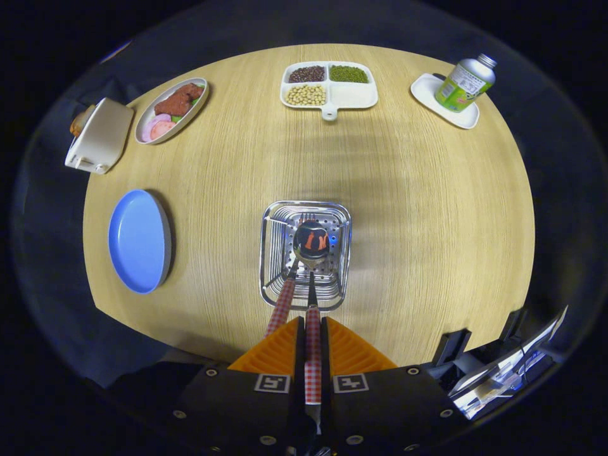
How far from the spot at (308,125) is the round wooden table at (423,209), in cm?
~21.7 centimeters
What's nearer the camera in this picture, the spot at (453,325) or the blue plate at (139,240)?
the spot at (453,325)
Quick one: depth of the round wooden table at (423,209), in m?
~0.255 meters
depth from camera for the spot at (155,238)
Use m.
~0.298 meters
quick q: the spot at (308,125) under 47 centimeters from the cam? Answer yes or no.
yes
